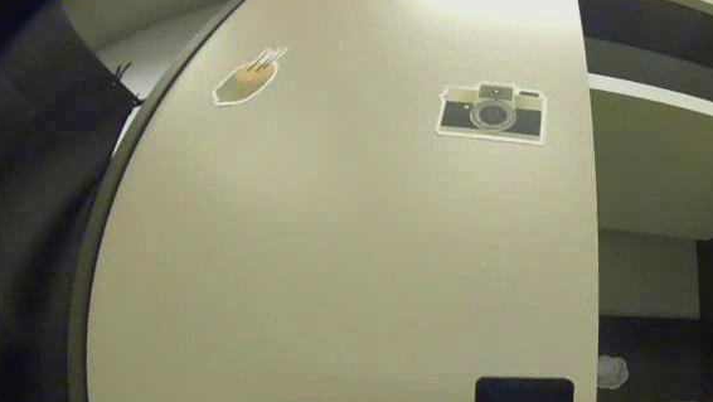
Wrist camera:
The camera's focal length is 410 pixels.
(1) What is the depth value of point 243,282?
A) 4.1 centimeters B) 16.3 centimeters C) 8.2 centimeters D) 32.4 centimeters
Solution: B
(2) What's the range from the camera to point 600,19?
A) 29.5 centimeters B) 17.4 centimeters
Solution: A
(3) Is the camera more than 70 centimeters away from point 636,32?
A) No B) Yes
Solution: A
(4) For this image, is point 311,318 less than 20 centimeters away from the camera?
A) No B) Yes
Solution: B
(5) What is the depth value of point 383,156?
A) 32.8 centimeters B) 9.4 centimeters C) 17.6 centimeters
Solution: C
